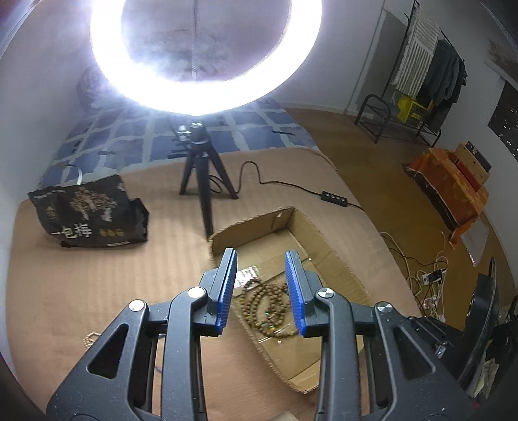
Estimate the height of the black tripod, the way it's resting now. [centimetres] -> It's 18.5 cm tall.
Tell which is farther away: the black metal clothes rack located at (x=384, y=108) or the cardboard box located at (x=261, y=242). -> The farther one is the black metal clothes rack.
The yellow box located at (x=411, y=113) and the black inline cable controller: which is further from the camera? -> The yellow box is further.
